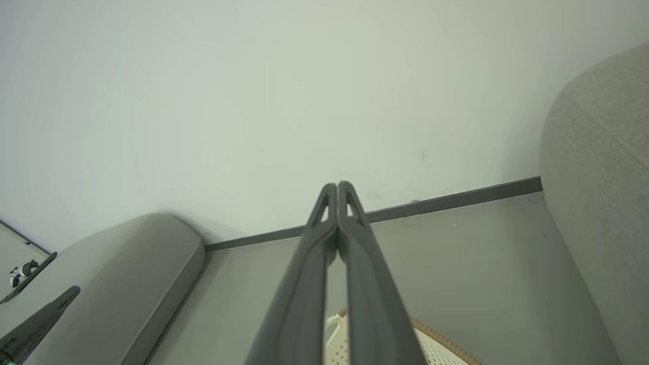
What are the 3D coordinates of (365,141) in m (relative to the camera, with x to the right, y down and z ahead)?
(0.095, -0.093, 0.587)

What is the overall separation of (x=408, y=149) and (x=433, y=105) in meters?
0.12

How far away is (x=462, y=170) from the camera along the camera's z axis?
1.874ft

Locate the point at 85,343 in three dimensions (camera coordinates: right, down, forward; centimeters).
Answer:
(-63.2, 42.8, 61.7)

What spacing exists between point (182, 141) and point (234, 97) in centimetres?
28.1

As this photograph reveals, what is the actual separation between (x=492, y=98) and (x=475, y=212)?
0.947 ft

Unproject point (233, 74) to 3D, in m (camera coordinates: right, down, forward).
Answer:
(-0.204, -0.240, 0.557)

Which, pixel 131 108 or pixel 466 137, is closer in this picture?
pixel 466 137

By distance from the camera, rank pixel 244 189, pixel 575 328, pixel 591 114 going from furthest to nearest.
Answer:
1. pixel 244 189
2. pixel 575 328
3. pixel 591 114

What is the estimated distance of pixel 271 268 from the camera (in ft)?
2.89

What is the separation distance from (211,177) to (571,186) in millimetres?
877

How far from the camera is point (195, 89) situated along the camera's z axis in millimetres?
612

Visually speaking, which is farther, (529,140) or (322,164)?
(322,164)

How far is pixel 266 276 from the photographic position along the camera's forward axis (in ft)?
2.83

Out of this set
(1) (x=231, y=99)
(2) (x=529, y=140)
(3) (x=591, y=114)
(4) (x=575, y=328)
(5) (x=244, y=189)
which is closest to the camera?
(3) (x=591, y=114)

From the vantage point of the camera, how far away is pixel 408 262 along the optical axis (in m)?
0.61

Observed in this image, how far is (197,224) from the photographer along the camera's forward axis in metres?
1.10

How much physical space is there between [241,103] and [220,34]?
0.503 feet

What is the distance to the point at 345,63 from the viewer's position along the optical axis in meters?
0.48

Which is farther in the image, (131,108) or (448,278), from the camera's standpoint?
(131,108)

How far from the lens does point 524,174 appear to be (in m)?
0.54

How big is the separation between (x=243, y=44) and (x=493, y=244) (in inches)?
26.50

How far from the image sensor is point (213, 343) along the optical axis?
0.76 metres
